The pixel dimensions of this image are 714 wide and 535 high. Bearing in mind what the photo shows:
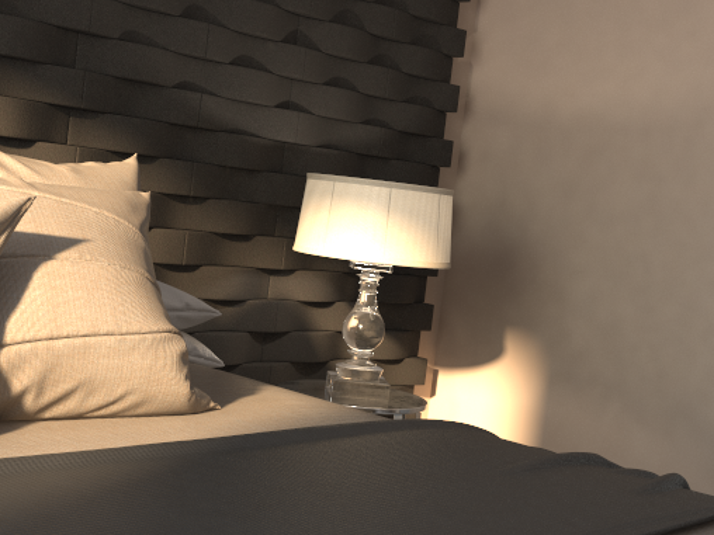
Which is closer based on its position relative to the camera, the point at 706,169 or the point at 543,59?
the point at 706,169

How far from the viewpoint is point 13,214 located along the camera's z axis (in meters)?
1.97

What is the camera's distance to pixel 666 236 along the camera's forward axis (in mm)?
4039

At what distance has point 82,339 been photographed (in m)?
2.07

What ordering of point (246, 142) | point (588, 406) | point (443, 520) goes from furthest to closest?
point (588, 406)
point (246, 142)
point (443, 520)

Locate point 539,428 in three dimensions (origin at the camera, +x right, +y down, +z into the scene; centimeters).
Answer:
(65, 57, 435)

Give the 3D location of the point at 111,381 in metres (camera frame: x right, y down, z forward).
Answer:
(-0.41, 0.19, 2.11)

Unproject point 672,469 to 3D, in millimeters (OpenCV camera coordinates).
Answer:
(1031, 661, 3997)

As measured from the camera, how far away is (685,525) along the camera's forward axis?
190 cm

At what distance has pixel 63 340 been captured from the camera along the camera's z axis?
2.05 metres

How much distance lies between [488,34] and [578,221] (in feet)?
2.67

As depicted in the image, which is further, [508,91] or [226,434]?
[508,91]

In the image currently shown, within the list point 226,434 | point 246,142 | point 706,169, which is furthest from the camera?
point 706,169

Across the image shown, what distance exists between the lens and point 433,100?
4.38 metres

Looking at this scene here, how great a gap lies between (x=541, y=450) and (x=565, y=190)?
209cm

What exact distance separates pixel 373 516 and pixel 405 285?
8.90ft

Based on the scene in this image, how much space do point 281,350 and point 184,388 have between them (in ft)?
5.78

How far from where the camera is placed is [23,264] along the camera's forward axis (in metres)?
2.07

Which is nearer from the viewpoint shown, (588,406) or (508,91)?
(588,406)

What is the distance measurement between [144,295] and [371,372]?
4.81ft

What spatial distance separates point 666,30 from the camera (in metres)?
4.07

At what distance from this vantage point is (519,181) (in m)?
4.45

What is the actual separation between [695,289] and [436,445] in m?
2.07
